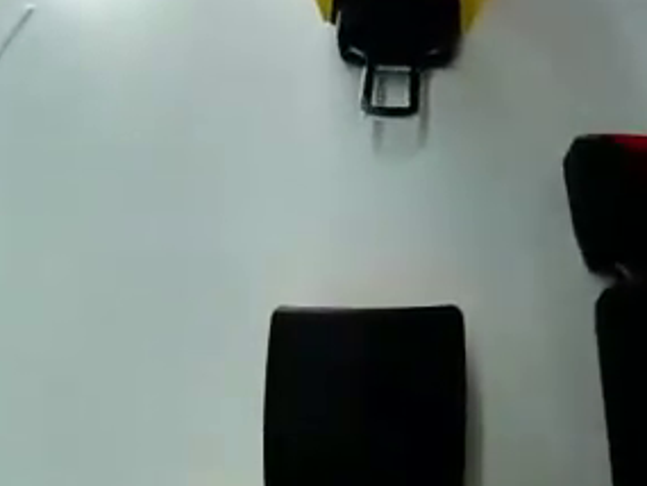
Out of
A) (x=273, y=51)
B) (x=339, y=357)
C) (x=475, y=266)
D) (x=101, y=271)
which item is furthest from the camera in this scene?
(x=273, y=51)

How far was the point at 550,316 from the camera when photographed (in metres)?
0.135

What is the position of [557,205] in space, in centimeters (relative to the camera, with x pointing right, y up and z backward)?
(8.0, 1.4, -15.3)

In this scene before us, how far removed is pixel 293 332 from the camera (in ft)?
0.364

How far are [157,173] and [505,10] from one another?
0.585ft

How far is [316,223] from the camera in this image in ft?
0.537

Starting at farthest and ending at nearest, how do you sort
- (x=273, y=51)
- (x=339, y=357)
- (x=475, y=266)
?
(x=273, y=51) → (x=475, y=266) → (x=339, y=357)

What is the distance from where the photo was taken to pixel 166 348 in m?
0.151

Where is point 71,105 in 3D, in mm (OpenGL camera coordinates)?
(-133, 75, -223)

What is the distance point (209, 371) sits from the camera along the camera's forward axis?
0.145 metres

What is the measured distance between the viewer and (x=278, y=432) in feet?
0.336

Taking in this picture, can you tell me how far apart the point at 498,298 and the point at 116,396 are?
0.129 meters

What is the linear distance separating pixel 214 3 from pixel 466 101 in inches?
6.08

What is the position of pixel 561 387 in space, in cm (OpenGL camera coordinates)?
(7.0, -4.2, -12.5)

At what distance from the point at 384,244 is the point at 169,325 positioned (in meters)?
0.077

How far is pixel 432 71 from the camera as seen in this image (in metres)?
0.190

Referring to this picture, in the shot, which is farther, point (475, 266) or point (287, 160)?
point (287, 160)

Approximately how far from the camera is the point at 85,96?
224 mm

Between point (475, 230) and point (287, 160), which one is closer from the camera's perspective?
point (475, 230)

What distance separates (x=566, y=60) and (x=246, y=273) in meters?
0.164

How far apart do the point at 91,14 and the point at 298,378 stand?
0.288m

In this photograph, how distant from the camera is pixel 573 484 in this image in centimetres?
11.1

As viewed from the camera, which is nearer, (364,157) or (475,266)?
(475,266)
